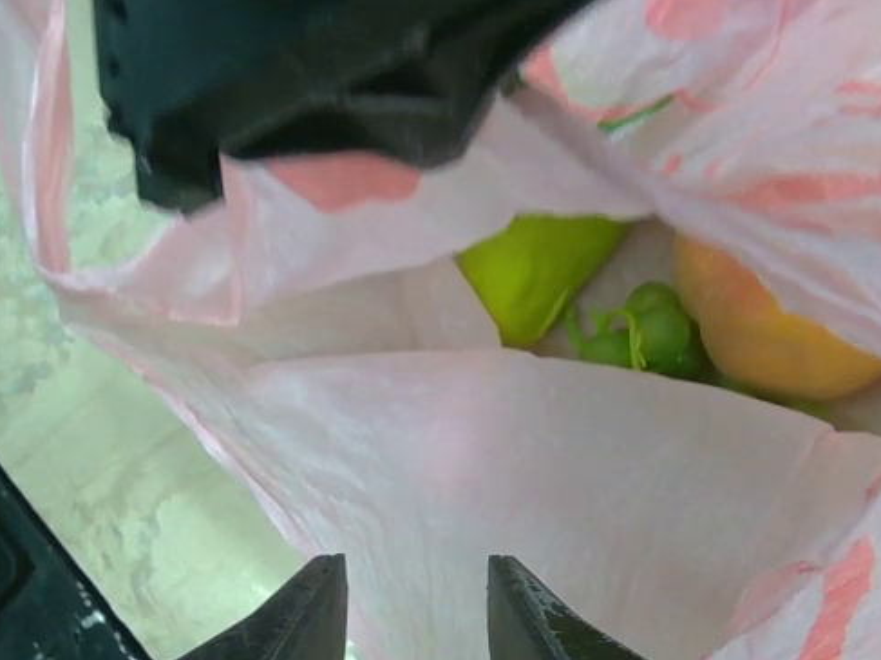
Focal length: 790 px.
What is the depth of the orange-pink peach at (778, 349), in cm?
24.5
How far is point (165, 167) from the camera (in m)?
0.111
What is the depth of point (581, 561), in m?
0.233
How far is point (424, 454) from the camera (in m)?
0.246
